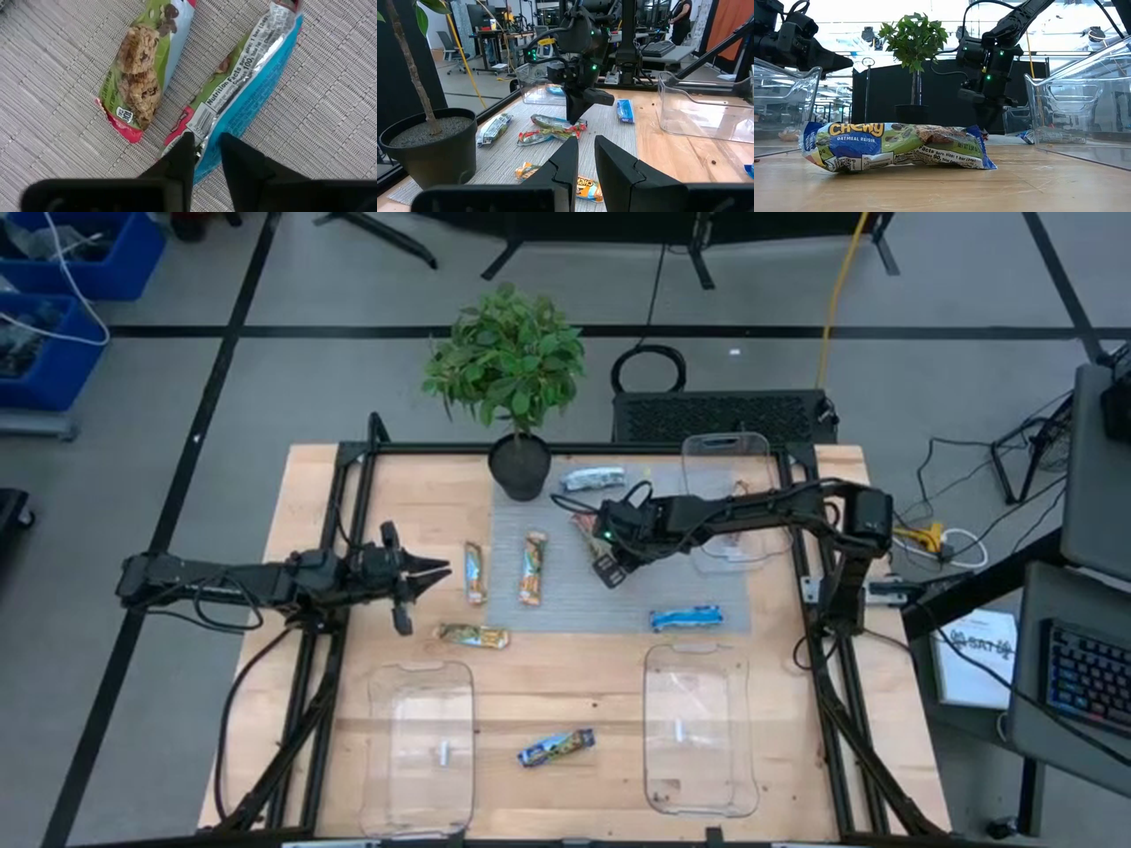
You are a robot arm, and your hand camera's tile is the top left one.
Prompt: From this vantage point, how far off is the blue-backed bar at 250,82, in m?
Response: 0.103 m

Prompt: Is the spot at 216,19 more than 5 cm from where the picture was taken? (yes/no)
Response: Yes

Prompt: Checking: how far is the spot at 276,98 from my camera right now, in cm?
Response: 13.0 cm

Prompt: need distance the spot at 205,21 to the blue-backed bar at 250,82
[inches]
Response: 2.2 in

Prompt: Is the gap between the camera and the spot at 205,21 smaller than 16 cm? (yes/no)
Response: Yes

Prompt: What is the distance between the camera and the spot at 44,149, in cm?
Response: 13.1 cm

